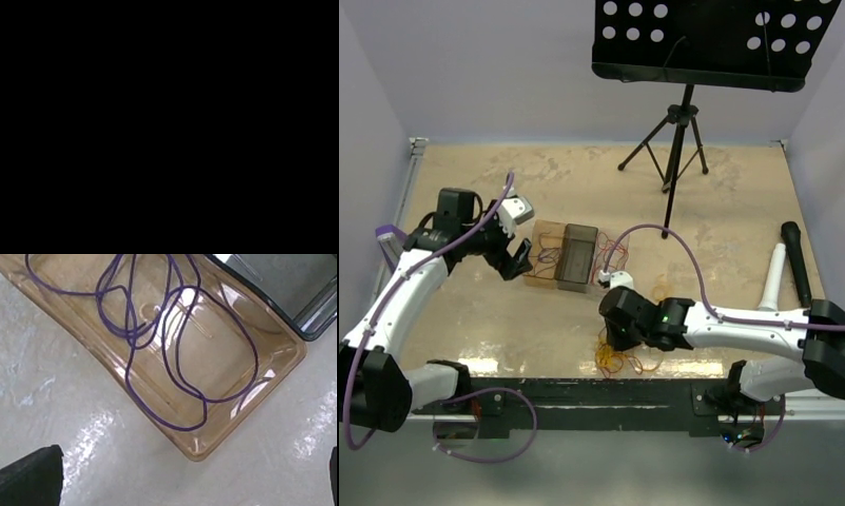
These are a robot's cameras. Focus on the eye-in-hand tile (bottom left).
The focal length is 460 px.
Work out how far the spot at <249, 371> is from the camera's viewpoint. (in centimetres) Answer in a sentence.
I'd say 28.7 cm.
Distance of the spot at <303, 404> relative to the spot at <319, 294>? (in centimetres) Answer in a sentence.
It's about 7.1 cm.
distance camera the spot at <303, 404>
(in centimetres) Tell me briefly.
Approximately 28.6 cm.
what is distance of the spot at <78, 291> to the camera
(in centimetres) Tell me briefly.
Roughly 29.3 cm from the viewpoint.
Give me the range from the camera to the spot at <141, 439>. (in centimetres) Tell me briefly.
29.1 cm.
